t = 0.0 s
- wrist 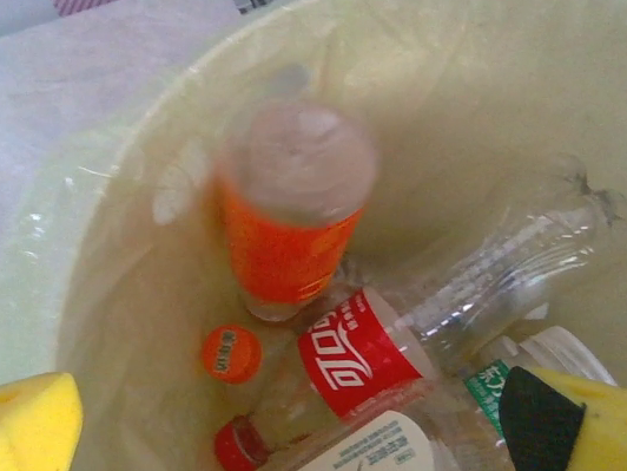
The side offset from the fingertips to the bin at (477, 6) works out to 7 cm to the right.
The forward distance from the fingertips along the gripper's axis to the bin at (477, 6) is 13 cm.
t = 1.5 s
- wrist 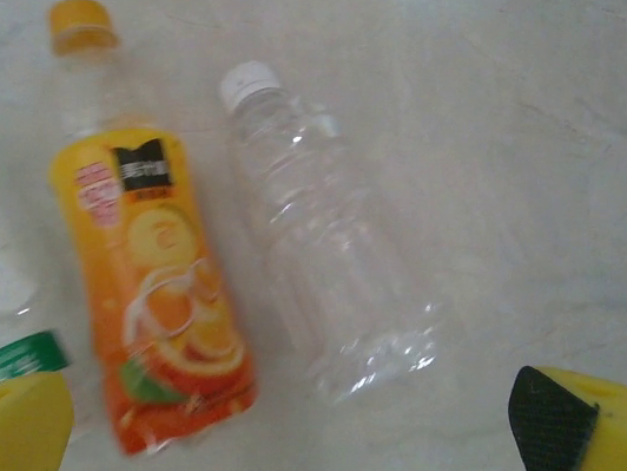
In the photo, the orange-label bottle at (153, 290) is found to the left of the gripper.
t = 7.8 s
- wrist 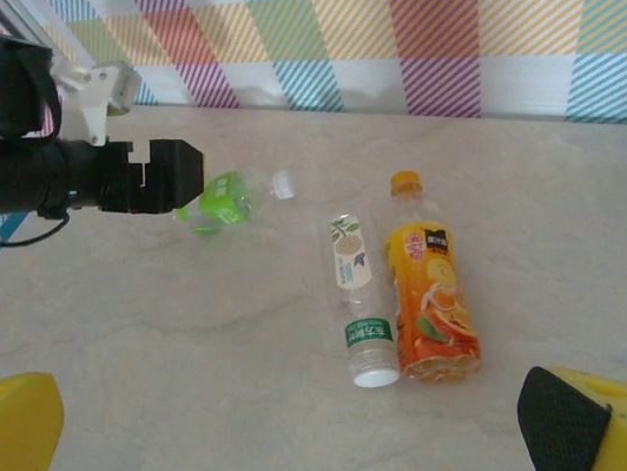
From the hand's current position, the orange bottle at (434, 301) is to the right.
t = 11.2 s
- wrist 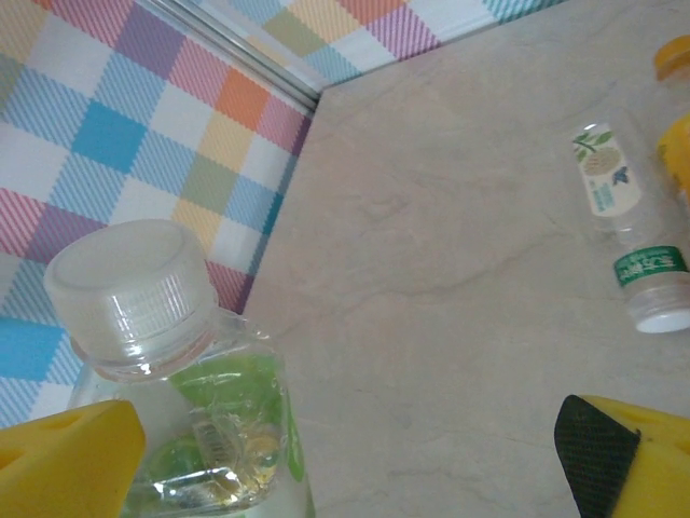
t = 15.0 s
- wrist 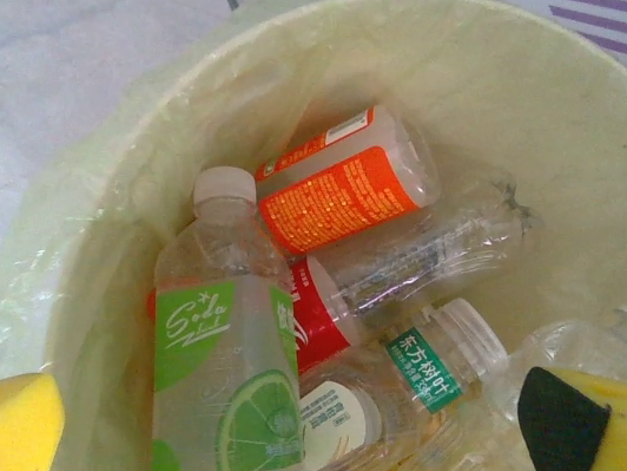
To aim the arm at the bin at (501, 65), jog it 9 cm to the right and 4 cm up.
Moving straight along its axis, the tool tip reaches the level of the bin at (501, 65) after 14 cm.
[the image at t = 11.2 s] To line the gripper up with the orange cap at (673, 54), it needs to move 24 cm to the right.
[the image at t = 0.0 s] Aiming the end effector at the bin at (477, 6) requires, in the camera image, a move up.
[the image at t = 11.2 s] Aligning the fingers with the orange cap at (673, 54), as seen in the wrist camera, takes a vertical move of 7 cm up.
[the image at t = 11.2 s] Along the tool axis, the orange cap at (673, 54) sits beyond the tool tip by 28 cm.
